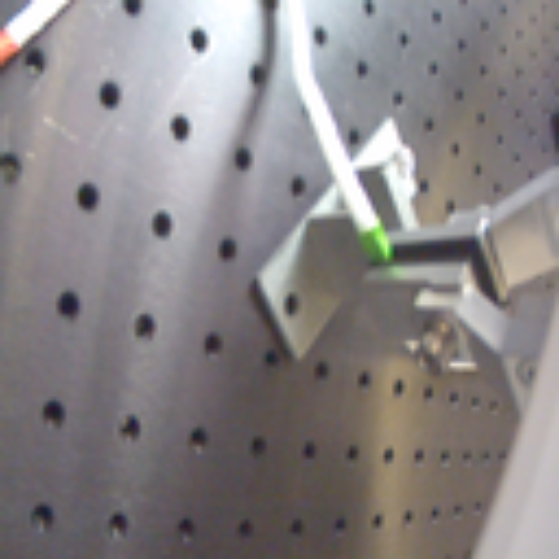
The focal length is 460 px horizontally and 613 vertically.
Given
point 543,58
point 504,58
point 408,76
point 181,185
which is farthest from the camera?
point 543,58

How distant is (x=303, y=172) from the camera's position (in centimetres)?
17.4

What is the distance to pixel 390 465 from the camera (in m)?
0.21

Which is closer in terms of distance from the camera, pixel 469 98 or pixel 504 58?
pixel 469 98

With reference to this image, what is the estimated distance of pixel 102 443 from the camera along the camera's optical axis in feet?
0.43

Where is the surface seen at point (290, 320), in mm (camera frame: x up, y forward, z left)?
(-10, 168, -2)

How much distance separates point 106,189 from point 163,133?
0.077 feet

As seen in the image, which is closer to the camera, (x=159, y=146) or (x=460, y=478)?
(x=159, y=146)

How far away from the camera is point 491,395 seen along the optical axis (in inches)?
10.53

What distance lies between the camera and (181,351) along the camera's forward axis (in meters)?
0.15

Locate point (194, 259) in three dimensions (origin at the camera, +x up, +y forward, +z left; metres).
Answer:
(0.006, 0.149, 0.029)

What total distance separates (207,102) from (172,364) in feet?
0.22

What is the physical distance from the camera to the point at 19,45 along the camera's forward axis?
0.361 ft

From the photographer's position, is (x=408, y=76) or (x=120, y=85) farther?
(x=408, y=76)

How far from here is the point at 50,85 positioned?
11.8cm

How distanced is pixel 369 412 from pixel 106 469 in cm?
11.6

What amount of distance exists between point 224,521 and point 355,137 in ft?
0.43

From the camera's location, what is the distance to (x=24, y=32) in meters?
0.11

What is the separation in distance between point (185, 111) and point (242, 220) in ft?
0.11

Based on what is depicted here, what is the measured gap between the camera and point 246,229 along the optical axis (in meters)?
0.16

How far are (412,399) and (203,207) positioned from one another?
0.13 meters

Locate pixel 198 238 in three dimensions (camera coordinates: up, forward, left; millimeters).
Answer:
(11, 150, 28)

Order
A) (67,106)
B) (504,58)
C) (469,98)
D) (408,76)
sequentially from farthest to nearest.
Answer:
(504,58)
(469,98)
(408,76)
(67,106)
